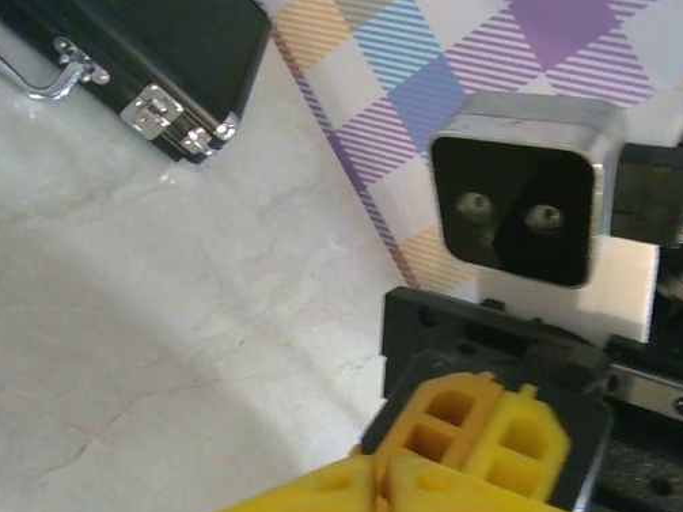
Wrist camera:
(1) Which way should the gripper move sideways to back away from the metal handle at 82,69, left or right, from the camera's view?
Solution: right
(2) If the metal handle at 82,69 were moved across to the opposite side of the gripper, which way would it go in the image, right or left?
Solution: right
